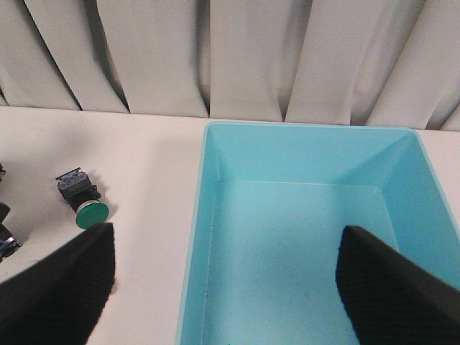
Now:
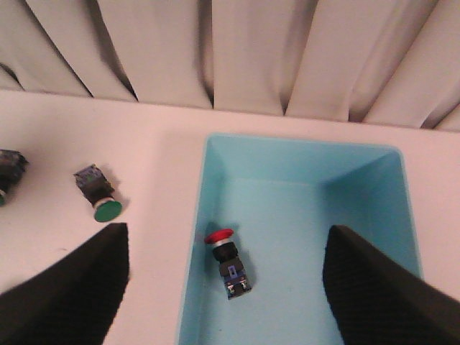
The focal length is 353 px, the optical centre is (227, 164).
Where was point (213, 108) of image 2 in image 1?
[208, 117]
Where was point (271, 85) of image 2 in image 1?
[270, 85]
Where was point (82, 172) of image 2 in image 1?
[65, 175]
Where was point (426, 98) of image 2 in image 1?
[429, 92]
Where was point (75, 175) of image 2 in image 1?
[57, 179]
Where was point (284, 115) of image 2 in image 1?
[283, 121]
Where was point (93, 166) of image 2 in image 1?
[78, 170]
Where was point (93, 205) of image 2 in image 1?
[76, 209]
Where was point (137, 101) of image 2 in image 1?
[129, 112]
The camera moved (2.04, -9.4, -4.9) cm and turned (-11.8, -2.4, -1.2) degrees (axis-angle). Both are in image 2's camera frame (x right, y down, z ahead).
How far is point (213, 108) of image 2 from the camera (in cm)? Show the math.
Same point in image 1: (208, 117)
Lens distortion: small
With the camera's turn undone = (208, 117) rotated by (11.8, 2.4, 1.2) degrees = (224, 40)
Parallax in y = 40 − 108 = -68 px
Pixels from centre = 40 − 164 = -124 px
Depth = (focal length × move down − pixels from centre × move ahead) / parallax = (353 × (-9.4) − (-124) × (-4.9)) / (-68) = (-3318.2 − 607.6) / (-68) = -3925.8 / (-68) = 57.7 cm
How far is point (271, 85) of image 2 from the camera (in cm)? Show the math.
Same point in image 1: (270, 85)
Lens distortion: small
With the camera's turn undone = (270, 85) rotated by (11.8, 2.4, 1.2) degrees = (291, 4)
Parallax in y = 4 − 85 = -81 px
Pixels from centre = 4 − 164 = -160 px
Depth = (focal length × move down − pixels from centre × move ahead) / parallax = (353 × (-9.4) − (-160) × (-4.9)) / (-81) = (-3318.2 − 784) / (-81) = -4102.2 / (-81) = 50.6 cm
